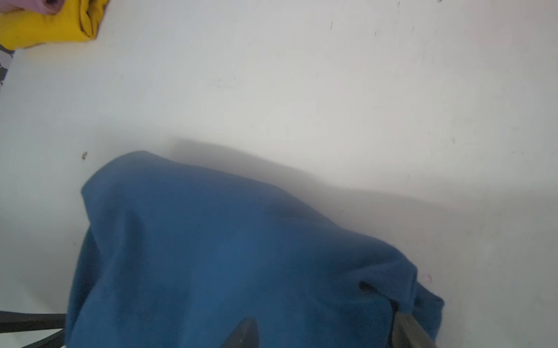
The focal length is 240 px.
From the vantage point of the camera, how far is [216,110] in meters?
0.212

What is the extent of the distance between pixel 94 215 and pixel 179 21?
0.647 ft

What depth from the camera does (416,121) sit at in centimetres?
13.9

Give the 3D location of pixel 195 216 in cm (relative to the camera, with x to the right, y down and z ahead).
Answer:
(-4.9, 2.4, 14.7)

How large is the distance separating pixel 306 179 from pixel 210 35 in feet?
0.548

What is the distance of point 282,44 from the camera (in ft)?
0.647

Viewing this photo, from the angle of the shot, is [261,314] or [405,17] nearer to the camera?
[261,314]

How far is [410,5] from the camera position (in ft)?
0.515

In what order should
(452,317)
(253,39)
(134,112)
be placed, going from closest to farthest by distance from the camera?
1. (452,317)
2. (253,39)
3. (134,112)

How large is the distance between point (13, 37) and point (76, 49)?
146 millimetres

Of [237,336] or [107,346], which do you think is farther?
[107,346]

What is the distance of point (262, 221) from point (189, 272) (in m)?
0.053

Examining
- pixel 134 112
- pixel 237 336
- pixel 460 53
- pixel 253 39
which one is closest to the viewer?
pixel 237 336

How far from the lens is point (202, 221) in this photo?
0.475 feet

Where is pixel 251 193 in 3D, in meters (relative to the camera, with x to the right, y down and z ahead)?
(-0.016, 0.011, 0.146)

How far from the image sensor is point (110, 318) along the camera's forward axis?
0.474 feet

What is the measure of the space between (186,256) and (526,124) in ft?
0.646

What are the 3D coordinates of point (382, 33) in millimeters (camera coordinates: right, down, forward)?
(71, -89, 162)

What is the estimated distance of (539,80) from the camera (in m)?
0.116

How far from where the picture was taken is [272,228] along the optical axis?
0.419 feet

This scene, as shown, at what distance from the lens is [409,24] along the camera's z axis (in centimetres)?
15.5

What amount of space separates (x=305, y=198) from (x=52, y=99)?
380 mm

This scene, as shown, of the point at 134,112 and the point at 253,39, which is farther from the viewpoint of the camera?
the point at 134,112
